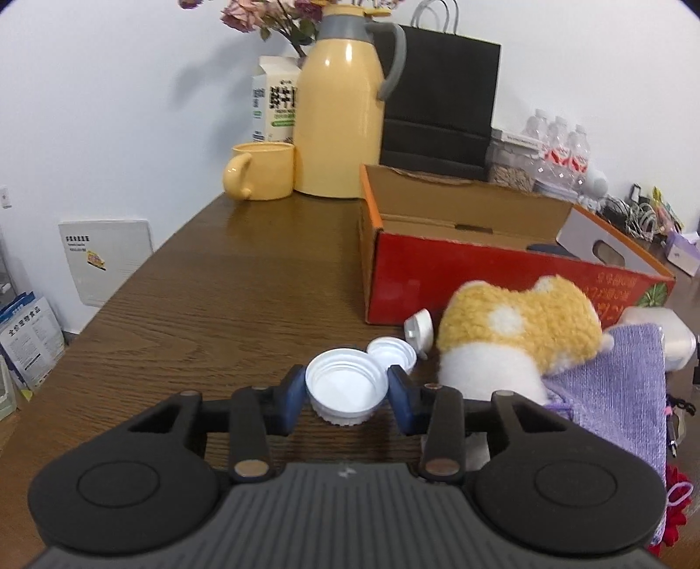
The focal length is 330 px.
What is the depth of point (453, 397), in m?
0.094
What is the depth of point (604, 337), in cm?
15.1
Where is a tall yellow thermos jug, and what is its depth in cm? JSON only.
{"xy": [339, 110], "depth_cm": 41.0}
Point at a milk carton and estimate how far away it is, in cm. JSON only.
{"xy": [274, 105], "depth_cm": 47.2}
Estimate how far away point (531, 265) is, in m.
0.198
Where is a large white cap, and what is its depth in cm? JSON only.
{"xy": [346, 388], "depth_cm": 14.1}
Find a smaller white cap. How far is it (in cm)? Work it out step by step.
Position in the image: (394, 352)
Opposite edges: (366, 348), (417, 358)
Size in the image = sqrt((417 - 366)^2 + (358 - 348)^2) = 52 px
Physical size: about 3.2 cm
Distance from the camera = focal length * physical size / size in the image = 330 * 3.2 / 52 = 20.3 cm
